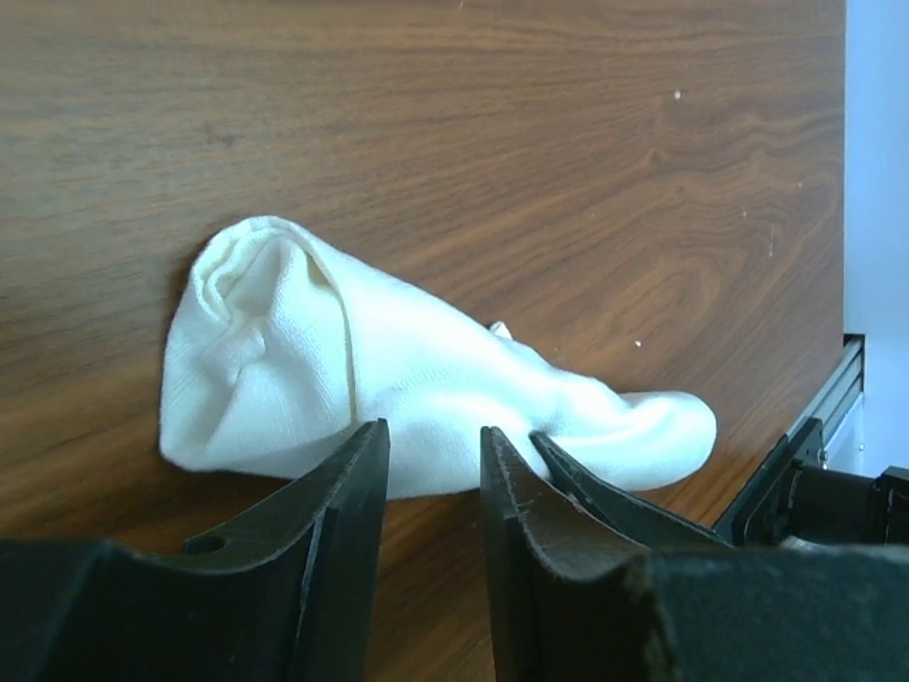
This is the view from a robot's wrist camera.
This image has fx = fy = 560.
axial distance tip to the thin creased white cloth napkin at pixel 298,344: 1.6 centimeters
the thin creased white cloth napkin at pixel 298,344 lateral side: left
